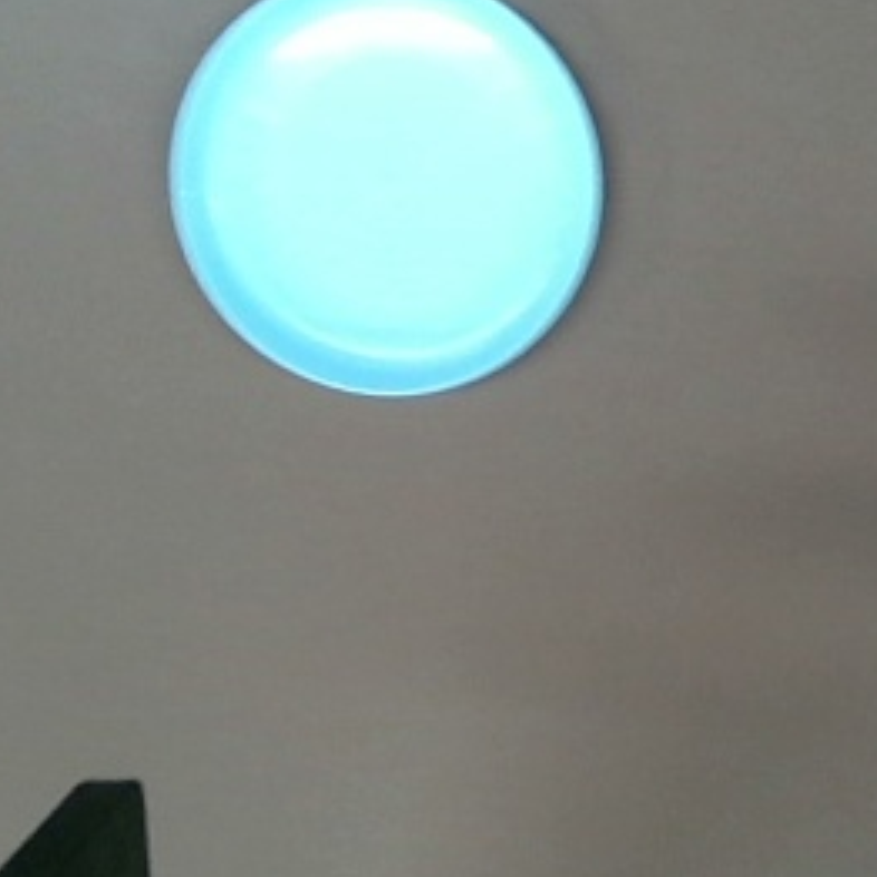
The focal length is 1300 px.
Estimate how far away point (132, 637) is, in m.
0.63
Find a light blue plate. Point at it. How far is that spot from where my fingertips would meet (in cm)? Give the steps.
Where the fingertips would meet: at (528, 859), depth ≈ 16.4 cm
Light blue plate: at (386, 145), depth ≈ 57.3 cm
Ahead = object depth - fingertip depth = 57.3 - 16.4 = 40.9 cm
Right of the fingertips ≈ -8.8 cm
Down from the fingertips ≈ -16.1 cm
Straight-line distance = sqrt(ahead^2 + right^2 + down^2) = sqrt(40.9^2 + (-8.8)^2 + (-16.1)^2) = 44.8 cm
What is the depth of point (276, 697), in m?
0.63
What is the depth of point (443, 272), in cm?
58.4
